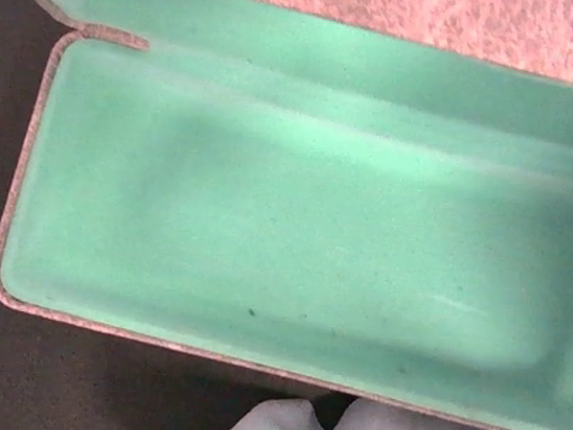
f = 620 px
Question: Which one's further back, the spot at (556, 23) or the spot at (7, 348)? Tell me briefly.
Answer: the spot at (7, 348)

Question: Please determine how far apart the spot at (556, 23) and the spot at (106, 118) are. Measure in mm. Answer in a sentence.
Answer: I get 95 mm.

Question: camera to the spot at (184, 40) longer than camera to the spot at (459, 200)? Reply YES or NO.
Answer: NO.

